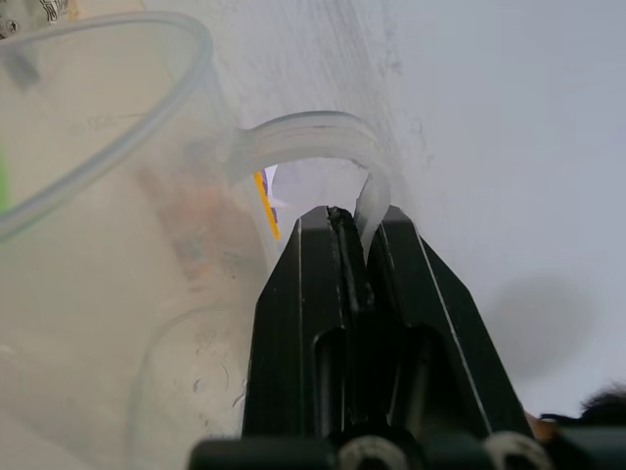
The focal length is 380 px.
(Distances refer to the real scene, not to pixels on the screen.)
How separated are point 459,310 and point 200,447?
43 millimetres

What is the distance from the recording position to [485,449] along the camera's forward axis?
0.174 feet

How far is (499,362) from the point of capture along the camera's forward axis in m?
0.060

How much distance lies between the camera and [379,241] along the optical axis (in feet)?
0.231

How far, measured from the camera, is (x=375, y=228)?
73 mm

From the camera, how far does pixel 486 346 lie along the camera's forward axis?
0.060 m

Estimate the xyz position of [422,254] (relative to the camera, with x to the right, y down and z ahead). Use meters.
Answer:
(0.019, 0.004, 0.068)

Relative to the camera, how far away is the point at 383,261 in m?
0.067

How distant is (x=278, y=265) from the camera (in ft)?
0.220

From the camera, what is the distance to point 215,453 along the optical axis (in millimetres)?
50

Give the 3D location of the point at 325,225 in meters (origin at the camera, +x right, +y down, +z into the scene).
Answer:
(0.002, -0.001, 0.074)

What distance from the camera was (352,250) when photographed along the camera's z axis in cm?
7.0

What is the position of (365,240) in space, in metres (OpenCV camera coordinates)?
(0.010, 0.001, 0.073)

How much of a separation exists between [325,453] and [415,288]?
0.028 metres
